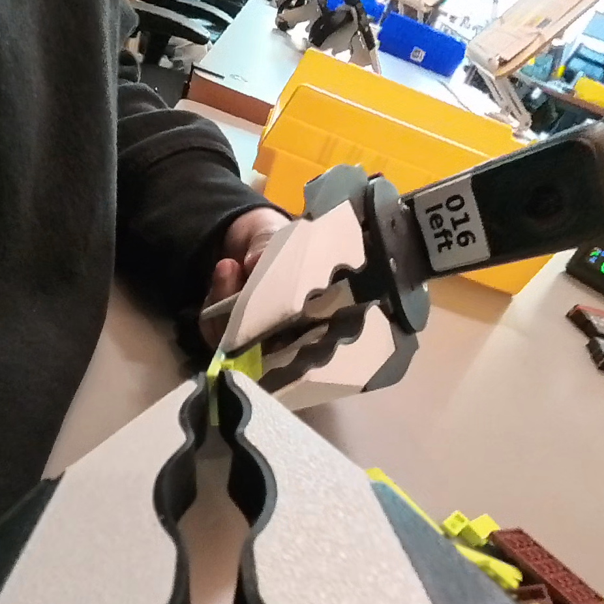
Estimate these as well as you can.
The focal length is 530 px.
- Can you tell how far the spot at [45, 437] is from the camera?
- Around 19.3cm.
- Which one's nearer, the spot at [10, 25] or the spot at [321, 417]?
- The spot at [10, 25].
- From where this photo was taken, how far away is the spot at [312, 207]?
- Around 20.4cm.
- Give an estimate of the distance between the spot at [312, 207] and the spot at [321, 417].
- Around 13.3cm.
- Now determine: the spot at [50, 416] or the spot at [184, 186], which is farther from the camera?
- The spot at [184, 186].
- what depth is the spot at [111, 426] at
- Around 22.7cm.
